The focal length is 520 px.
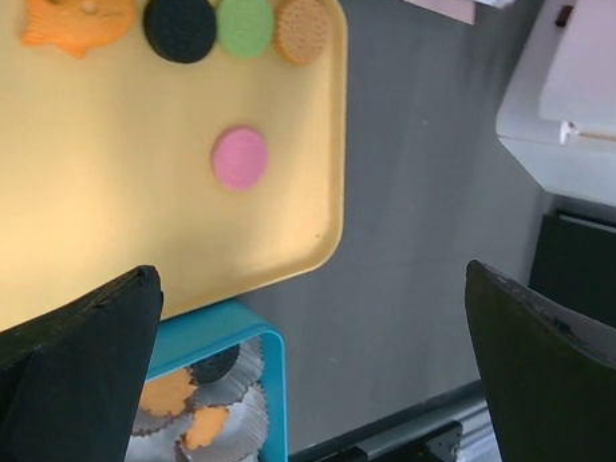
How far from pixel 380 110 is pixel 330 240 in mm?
123

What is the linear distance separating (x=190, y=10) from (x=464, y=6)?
0.907ft

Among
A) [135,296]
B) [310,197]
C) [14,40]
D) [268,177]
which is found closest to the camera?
[135,296]

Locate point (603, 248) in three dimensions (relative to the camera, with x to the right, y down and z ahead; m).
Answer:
(0.372, 0.022, 0.657)

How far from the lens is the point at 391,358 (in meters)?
0.572

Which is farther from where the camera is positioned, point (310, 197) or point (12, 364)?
point (310, 197)

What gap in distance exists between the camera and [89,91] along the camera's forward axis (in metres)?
0.299

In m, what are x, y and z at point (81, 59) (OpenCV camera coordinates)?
(-0.129, -0.098, 0.292)

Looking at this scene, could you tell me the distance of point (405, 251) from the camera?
1.756ft

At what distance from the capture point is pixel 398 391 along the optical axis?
1.959 ft

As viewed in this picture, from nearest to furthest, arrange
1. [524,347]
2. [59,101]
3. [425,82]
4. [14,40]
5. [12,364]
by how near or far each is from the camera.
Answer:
[12,364] → [524,347] → [14,40] → [59,101] → [425,82]

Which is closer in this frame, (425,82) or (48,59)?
(48,59)

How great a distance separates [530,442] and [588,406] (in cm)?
2.7

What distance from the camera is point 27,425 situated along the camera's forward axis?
83 millimetres

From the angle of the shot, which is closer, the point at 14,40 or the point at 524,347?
the point at 524,347

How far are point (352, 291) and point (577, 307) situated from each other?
36.5 cm

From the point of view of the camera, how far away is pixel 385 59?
1.458 feet

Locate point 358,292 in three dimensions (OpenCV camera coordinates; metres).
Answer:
(0.048, 0.059, 0.505)

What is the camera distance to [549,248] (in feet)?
2.323

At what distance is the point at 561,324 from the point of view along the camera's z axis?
0.319ft

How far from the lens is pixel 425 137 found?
0.508m

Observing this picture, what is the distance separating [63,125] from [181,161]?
0.078 metres

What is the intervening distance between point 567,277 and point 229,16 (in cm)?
57.1
